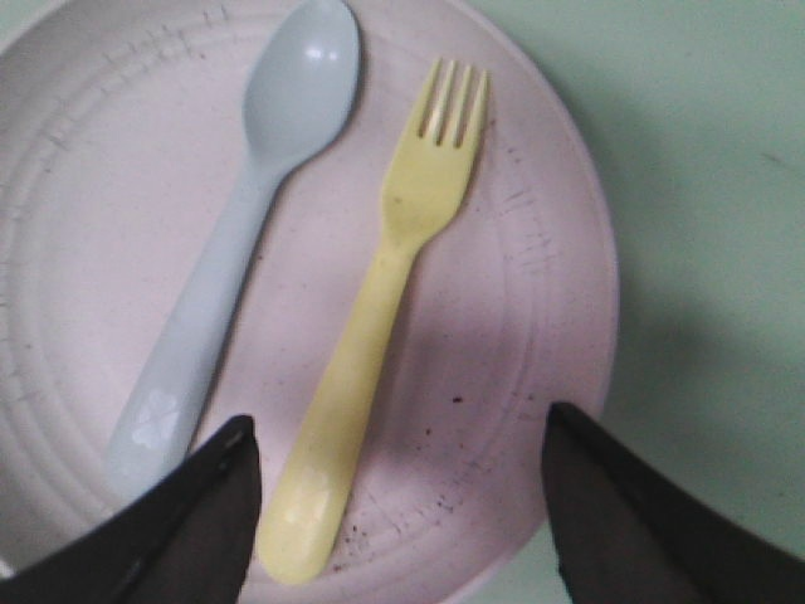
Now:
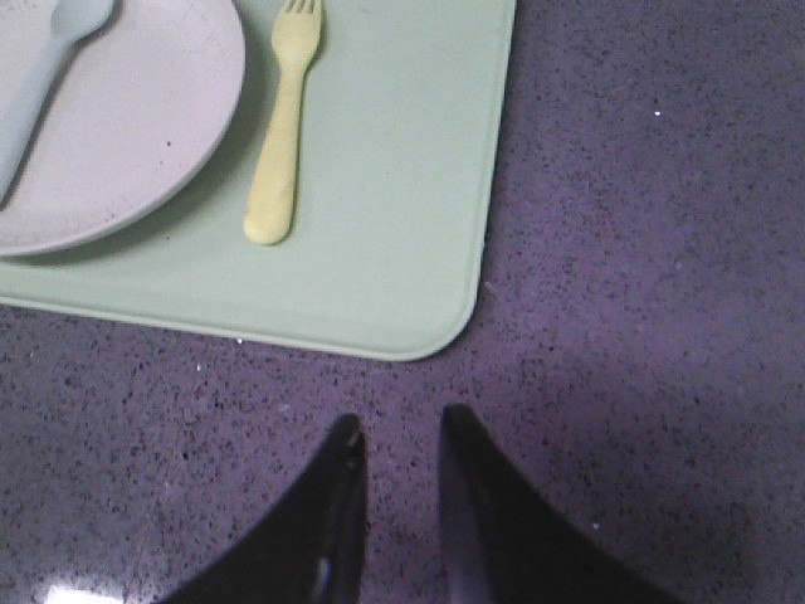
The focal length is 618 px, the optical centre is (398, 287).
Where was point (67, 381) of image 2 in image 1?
out of view
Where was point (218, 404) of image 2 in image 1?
out of view
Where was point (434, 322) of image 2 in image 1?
out of view
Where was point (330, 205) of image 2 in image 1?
hidden
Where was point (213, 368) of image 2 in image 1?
out of view
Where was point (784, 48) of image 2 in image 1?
out of view
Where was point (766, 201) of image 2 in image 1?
out of view
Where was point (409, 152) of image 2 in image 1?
out of view
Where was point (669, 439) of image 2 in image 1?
out of view
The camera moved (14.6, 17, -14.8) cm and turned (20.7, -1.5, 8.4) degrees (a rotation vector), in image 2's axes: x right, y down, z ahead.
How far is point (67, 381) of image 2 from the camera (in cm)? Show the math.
Match in image 1: out of view, so can't triangulate
Estimated depth ~ 27.6 cm
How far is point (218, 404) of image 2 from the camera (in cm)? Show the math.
Match in image 1: out of view, so can't triangulate
Estimated depth ~ 27.0 cm
